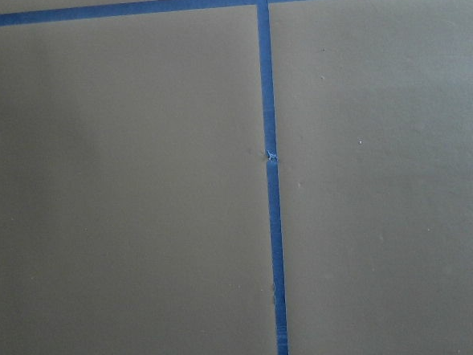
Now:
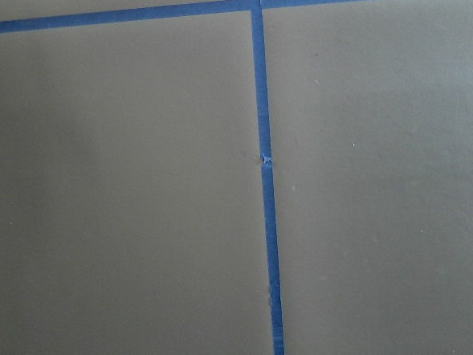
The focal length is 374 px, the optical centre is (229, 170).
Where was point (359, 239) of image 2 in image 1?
[365, 238]
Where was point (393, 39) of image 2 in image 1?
[402, 35]
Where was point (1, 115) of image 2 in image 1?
[1, 110]
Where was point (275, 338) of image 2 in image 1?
[279, 337]
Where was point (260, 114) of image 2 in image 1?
[266, 110]
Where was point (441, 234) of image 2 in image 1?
[447, 233]
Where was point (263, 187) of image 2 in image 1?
[267, 184]
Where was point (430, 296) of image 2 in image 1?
[435, 295]
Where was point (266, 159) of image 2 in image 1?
[271, 156]
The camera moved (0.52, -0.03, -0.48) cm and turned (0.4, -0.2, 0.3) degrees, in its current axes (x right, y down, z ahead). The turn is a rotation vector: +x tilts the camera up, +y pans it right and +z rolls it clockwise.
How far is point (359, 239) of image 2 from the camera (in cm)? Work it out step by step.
Match in image 1: (365, 238)
Lens distortion: small
With the camera's turn undone = (365, 238) rotated by (-0.4, 0.2, -0.3) degrees = (367, 240)
Parallax in x = 367 - 359 = 8 px, too small to triangulate
Depth ≈ 33.8 cm
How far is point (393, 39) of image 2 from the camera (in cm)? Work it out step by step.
Match in image 1: (402, 35)
Lens distortion: small
With the camera's turn undone = (402, 35) rotated by (-0.4, 0.2, -0.3) degrees = (402, 37)
Parallax in x = 402 - 393 = 9 px, too small to triangulate
Depth ≈ 31.8 cm
